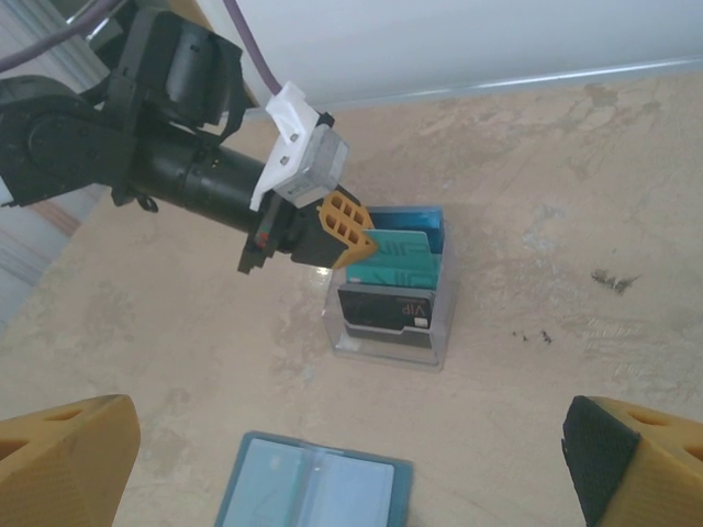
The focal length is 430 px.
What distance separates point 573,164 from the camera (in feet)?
1.46

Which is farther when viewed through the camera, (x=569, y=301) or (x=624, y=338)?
(x=569, y=301)

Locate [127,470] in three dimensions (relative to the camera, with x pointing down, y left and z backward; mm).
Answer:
(45, 48, -93)

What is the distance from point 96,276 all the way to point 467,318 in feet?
1.78

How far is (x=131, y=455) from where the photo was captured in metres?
0.09

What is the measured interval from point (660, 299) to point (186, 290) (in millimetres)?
500

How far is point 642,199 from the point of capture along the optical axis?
0.39 m

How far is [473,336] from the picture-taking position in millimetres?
378

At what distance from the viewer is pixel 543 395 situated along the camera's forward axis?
331 millimetres

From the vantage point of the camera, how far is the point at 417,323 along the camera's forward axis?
37.0 cm

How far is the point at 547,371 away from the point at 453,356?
2.97 inches

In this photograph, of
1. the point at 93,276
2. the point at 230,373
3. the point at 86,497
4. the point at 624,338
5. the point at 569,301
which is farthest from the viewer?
the point at 93,276

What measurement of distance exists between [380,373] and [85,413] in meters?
0.33

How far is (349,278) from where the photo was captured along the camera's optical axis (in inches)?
15.94

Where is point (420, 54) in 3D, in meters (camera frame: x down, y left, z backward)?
(-0.311, -0.107, -0.648)

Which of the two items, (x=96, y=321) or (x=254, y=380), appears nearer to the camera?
(x=254, y=380)

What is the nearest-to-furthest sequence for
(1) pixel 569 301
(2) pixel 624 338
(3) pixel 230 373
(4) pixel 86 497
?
(4) pixel 86 497, (2) pixel 624 338, (1) pixel 569 301, (3) pixel 230 373

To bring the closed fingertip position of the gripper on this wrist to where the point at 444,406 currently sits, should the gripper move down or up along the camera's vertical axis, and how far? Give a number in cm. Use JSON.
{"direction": "down", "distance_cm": 8.5}

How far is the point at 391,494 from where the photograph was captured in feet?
1.06

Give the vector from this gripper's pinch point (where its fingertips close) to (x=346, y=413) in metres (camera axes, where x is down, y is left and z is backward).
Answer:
(0.100, 0.003, -0.286)

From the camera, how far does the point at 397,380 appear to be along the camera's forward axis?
38.1 centimetres

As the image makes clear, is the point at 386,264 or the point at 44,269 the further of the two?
the point at 44,269

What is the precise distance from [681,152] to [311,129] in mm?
367

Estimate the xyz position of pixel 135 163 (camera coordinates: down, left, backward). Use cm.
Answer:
(-6.7, 14.7, -29.6)

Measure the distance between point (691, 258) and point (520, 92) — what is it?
285mm

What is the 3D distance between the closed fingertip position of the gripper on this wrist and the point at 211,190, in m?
0.25

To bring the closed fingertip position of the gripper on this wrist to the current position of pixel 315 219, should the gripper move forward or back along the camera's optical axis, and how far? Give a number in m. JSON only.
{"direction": "forward", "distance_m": 0.228}
